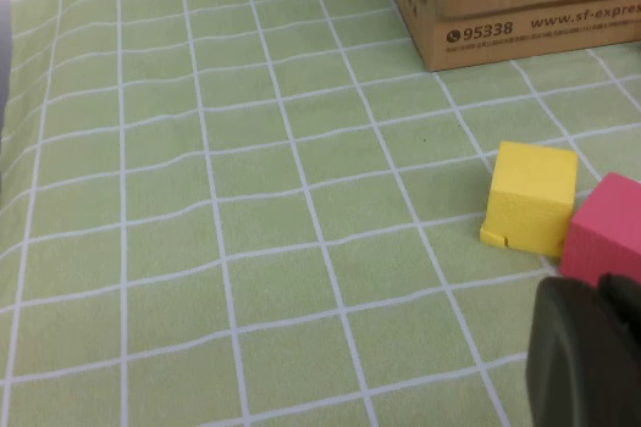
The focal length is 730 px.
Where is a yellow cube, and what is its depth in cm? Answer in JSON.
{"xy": [535, 177], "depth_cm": 34.3}
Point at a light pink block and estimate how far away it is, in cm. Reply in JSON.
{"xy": [624, 231], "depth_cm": 31.2}
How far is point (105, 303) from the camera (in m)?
0.35
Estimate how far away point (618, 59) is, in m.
0.46
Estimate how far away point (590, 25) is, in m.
0.45
